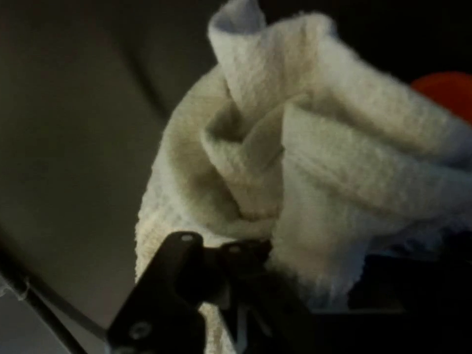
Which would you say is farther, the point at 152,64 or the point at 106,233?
the point at 106,233

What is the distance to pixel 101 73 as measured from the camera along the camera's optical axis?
0.16 m

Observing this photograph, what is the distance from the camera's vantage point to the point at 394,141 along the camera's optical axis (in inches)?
4.41

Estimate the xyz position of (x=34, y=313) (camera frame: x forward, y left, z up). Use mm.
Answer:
(285, 158, -107)

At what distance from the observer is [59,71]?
171 mm

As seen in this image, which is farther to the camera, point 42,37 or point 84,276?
point 84,276

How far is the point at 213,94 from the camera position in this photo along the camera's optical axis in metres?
0.14

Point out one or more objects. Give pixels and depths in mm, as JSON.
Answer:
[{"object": "bunched towel", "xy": [350, 167], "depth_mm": 110}, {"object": "orange disc", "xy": [468, 106], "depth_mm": 122}]

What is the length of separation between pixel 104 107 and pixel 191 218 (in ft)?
0.24

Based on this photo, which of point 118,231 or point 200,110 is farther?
point 118,231

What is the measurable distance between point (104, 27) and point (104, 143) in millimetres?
57

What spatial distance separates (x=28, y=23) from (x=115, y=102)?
50mm

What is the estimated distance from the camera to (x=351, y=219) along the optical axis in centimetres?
11.3

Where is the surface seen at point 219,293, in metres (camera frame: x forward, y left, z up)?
(0.123, 0.006, -0.039)

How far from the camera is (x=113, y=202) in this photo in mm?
204

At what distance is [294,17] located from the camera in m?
0.12

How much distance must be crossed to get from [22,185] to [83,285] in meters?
0.08

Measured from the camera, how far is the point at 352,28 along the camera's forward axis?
0.415 ft
